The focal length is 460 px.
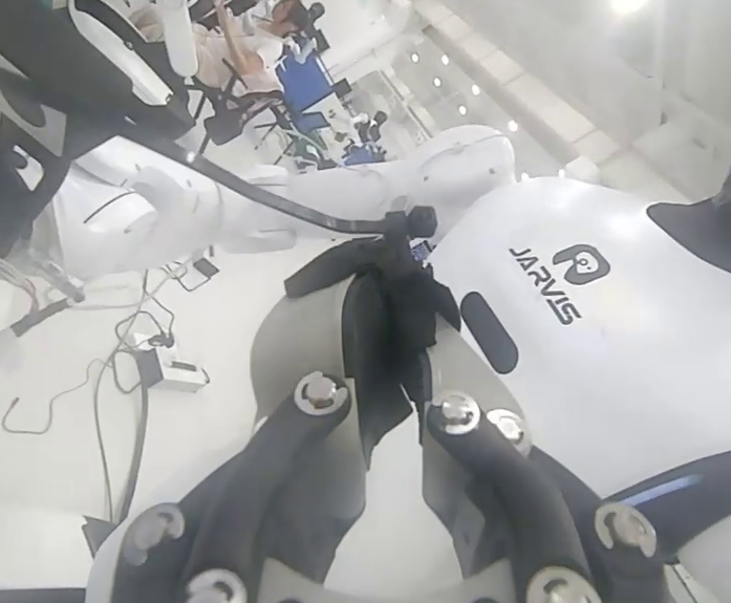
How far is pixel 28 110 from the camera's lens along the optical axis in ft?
0.593

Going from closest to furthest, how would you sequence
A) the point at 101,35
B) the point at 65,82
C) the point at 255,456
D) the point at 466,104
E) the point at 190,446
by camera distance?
the point at 255,456
the point at 65,82
the point at 190,446
the point at 101,35
the point at 466,104

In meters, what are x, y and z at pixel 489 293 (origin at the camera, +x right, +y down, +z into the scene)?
(0.091, -0.006, 0.328)

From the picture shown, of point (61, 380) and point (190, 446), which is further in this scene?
point (190, 446)

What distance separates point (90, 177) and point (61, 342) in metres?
1.463

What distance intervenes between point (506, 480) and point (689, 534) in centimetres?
28.9

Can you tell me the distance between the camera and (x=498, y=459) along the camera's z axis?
0.080m

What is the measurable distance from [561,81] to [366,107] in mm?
2348

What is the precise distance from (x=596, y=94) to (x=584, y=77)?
0.778 feet

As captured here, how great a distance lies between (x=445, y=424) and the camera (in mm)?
87

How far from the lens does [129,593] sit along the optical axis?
7.0cm

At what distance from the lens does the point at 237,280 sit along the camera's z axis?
2.871m

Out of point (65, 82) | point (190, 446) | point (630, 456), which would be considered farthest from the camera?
point (190, 446)

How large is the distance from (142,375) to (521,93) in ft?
17.774

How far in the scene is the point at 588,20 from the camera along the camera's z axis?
448.2 centimetres

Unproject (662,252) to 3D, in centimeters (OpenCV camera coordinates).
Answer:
(20.1, -3.3, 29.8)

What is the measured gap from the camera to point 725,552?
0.267 metres

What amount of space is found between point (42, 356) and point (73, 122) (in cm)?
154.5

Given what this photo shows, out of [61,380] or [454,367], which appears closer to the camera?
[454,367]

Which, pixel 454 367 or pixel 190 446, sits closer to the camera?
pixel 454 367

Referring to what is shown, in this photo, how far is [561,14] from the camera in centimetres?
473.3

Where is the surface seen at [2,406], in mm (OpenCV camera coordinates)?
(-918, 266, 1283)

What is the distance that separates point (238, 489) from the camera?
3.08 inches
